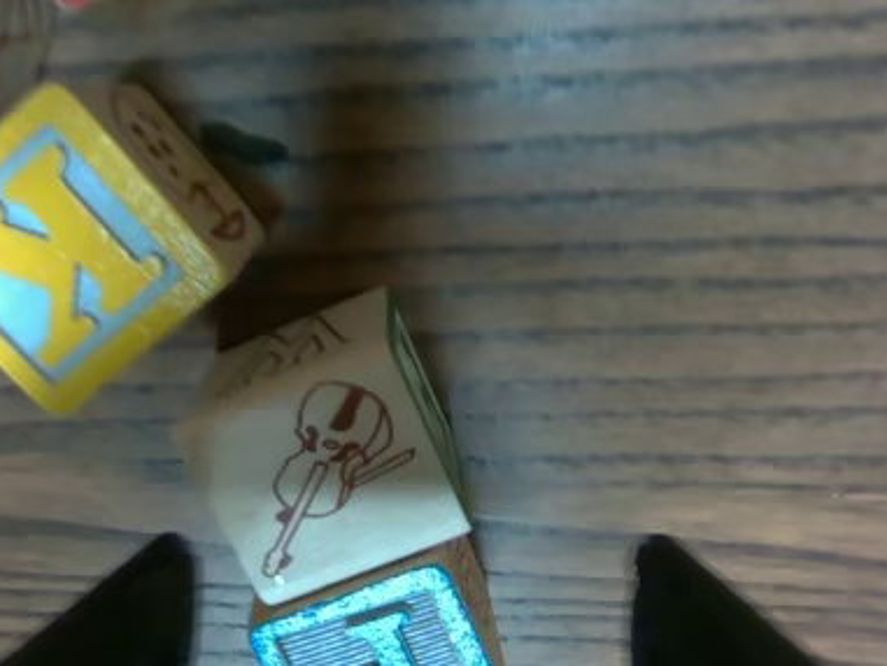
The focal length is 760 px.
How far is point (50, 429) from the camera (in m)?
0.126
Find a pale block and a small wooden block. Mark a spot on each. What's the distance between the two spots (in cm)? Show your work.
Pale block: pixel (315, 436), depth ≈ 9.6 cm
Small wooden block: pixel (82, 234), depth ≈ 8.7 cm
Difference across the image ≈ 3.6 cm
Depth difference = 9.6 - 8.7 = 0.9 cm
Total distance = sqrt(difference across the image^2 + depth difference^2) = sqrt(3.6^2 + 0.9^2) = 3.7 cm
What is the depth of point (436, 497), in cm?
9.8
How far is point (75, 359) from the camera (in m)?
0.091
